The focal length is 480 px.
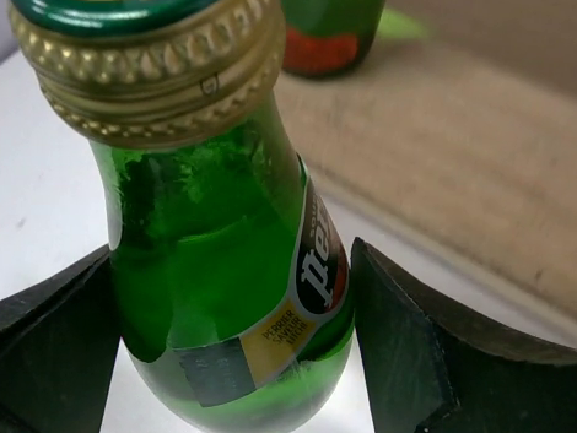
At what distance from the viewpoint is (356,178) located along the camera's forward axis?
225 mm

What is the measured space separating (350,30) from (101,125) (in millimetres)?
171

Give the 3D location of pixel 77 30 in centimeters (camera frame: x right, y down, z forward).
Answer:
(-2.7, -2.4, 5.9)

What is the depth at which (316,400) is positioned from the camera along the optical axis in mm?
136

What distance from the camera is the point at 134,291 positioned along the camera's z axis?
4.15 inches

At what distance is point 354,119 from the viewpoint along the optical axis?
0.789 ft

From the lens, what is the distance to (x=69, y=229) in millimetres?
467

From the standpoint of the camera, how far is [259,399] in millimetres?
120

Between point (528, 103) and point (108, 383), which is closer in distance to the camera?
point (108, 383)

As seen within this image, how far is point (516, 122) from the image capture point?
9.17 inches

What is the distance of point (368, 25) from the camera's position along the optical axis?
0.22 m

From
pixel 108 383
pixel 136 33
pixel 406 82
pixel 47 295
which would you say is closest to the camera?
pixel 136 33

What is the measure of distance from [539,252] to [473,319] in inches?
5.22

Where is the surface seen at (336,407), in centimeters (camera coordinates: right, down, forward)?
(3.6, 14.6, 38.0)

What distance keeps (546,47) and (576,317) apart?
0.14 meters

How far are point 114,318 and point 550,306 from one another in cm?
16.2

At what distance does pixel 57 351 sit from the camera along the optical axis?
0.306 ft

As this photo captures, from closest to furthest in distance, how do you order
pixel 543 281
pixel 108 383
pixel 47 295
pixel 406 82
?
pixel 47 295 → pixel 108 383 → pixel 543 281 → pixel 406 82

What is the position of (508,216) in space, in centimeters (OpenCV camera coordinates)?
(9.3, 0.0, 21.1)

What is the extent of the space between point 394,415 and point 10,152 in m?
0.54

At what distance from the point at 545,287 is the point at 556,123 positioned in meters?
0.08

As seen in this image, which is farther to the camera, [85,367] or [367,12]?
[367,12]

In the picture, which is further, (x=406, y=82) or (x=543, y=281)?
(x=406, y=82)
